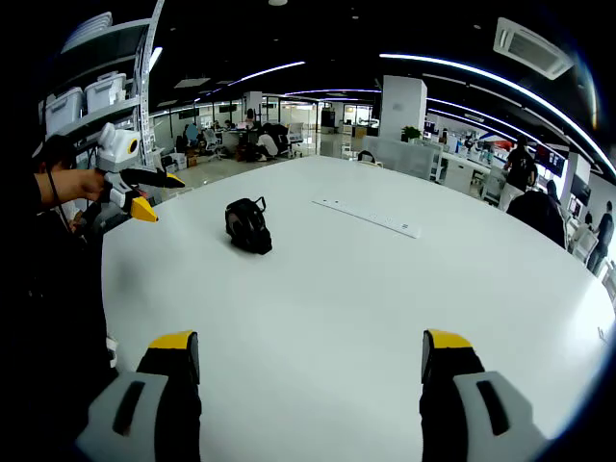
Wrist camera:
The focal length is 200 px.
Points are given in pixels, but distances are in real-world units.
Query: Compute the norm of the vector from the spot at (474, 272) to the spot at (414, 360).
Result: Estimated: 0.255 meters.
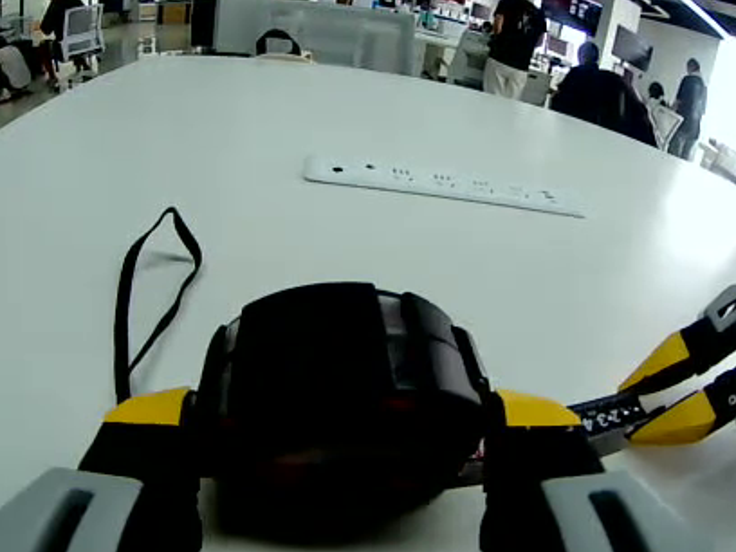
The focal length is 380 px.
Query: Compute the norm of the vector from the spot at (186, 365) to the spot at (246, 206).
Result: Estimated: 0.143 meters.
